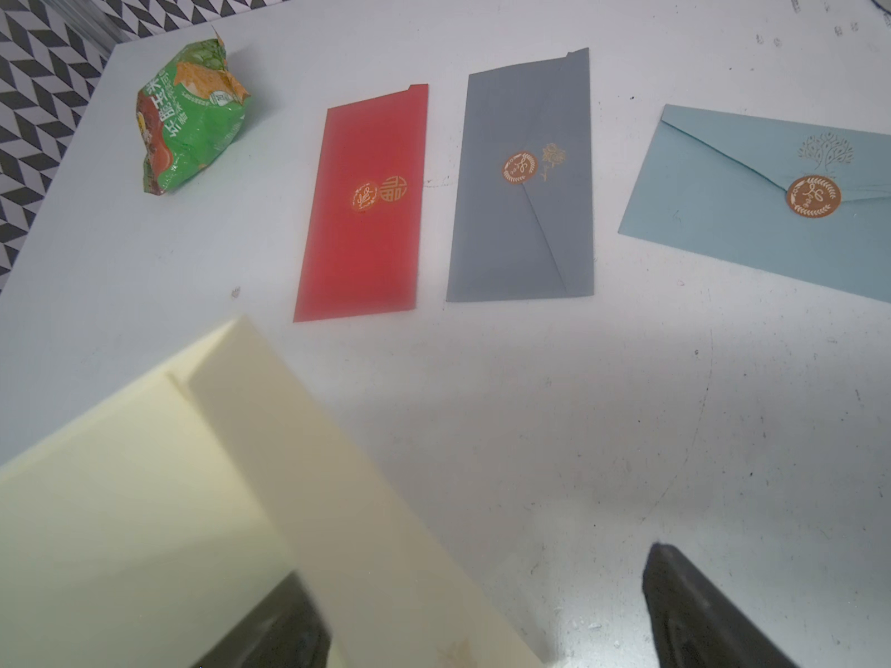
Operator: If this image had been mistakenly mirrored left-to-right, on which side of the round orange seal @ (814, 196) would the gold seal @ (365, 196) appear, right or left?
Robot: right
Operator: In a mirror-image copy of this picture, where would the gold seal @ (365, 196) be relative to the round orange seal @ (814, 196): left or right?
Robot: right
